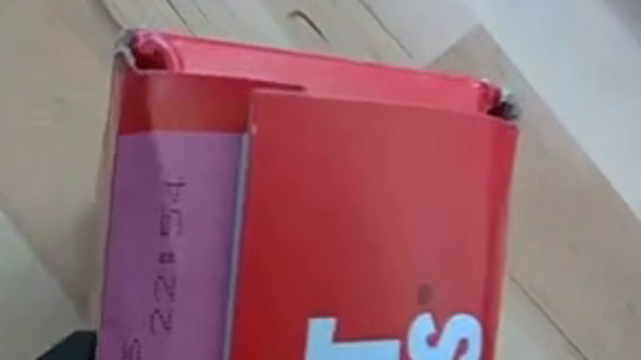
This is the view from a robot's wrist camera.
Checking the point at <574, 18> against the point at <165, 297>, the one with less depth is the point at <165, 297>.
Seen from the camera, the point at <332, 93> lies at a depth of 6.6 centimeters.
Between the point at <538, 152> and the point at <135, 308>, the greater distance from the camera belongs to the point at <538, 152>.
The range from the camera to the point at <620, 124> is 21.8 centimeters.
